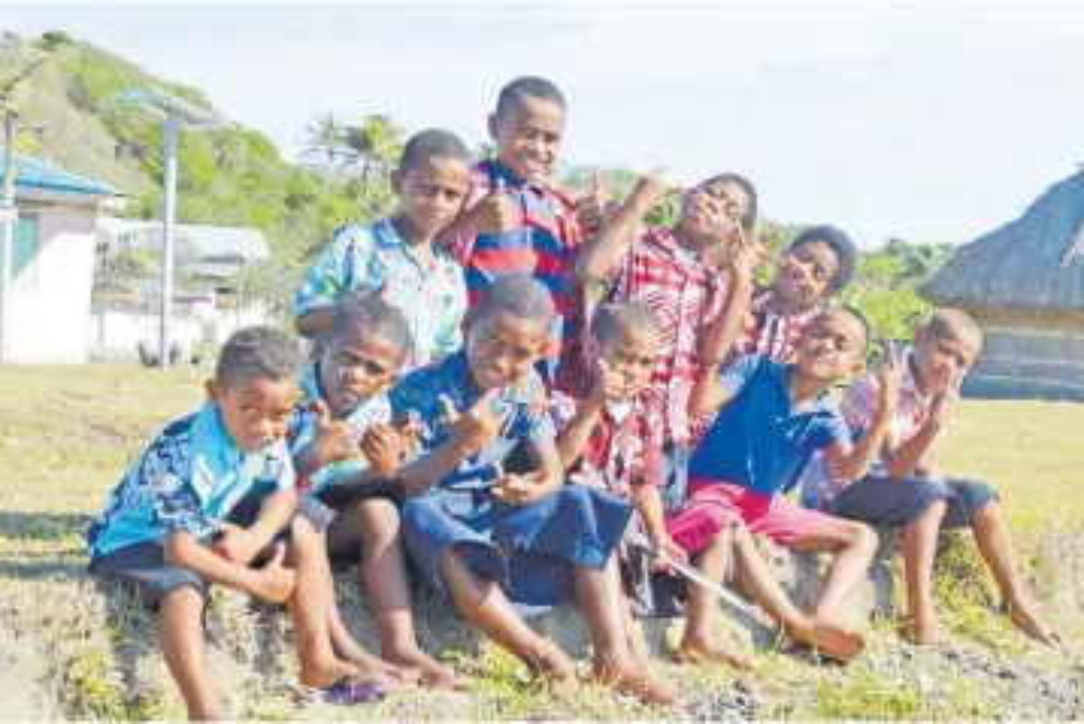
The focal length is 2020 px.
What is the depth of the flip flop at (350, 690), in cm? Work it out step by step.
Edge pixels: (318, 688), (393, 688)
Physical span ≈ 19.7 cm
Apparent span = 393 − 318 = 75 px
Depth = focal length × physical span ÷ apparent span = 2020 × 19.7 ÷ 75 = 530.6 cm
